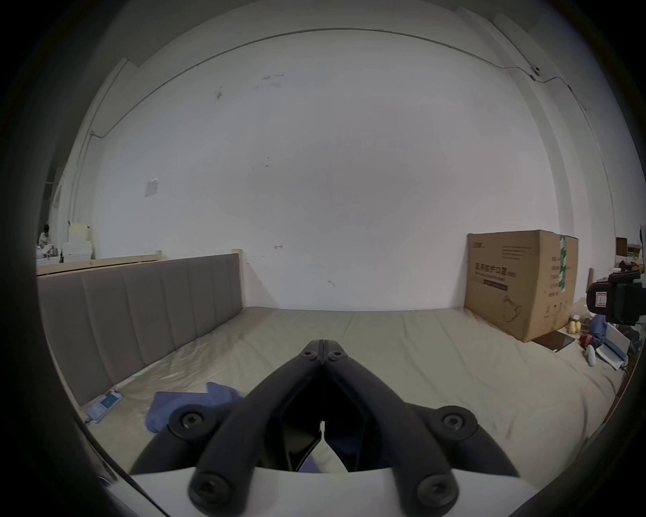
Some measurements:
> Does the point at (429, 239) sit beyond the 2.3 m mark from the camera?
no
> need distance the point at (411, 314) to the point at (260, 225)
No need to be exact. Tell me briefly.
About 1.07 m.
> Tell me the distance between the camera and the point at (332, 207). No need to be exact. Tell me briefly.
I'd estimate 1.11 m.
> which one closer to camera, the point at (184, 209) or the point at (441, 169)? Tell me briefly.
Should be the point at (441, 169).
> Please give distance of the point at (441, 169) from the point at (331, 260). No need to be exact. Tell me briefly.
Looks like 0.95 m.
